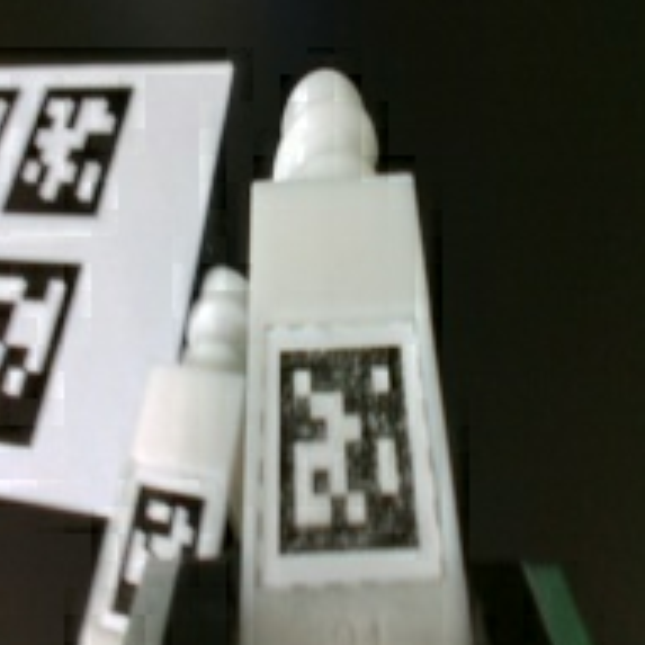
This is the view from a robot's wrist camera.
Along the viewing direction, how far away is the spot at (612, 555) in millimeters? Format: JSON
Answer: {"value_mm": 151}
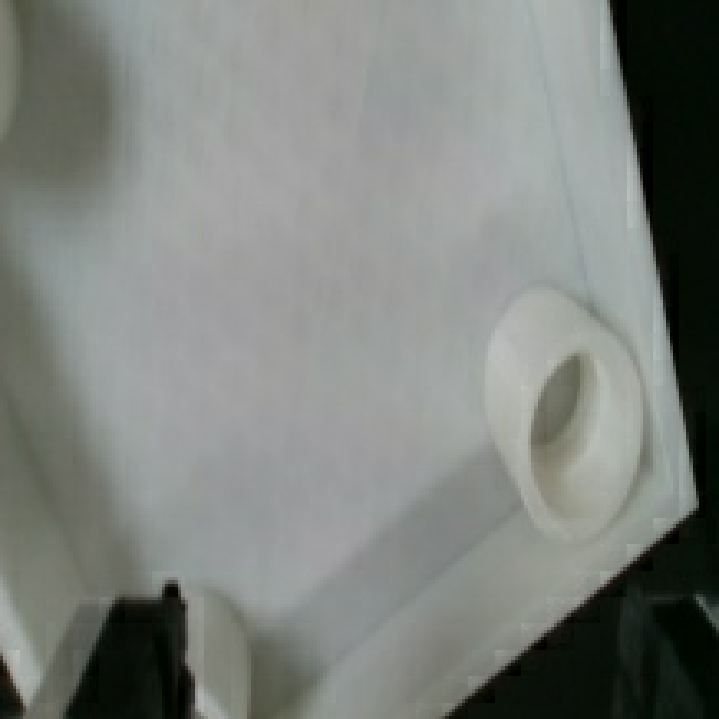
Along the viewing direction, how far away is the round corner socket @ (555, 413) in millimeters? Format: JSON
Answer: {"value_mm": 155}
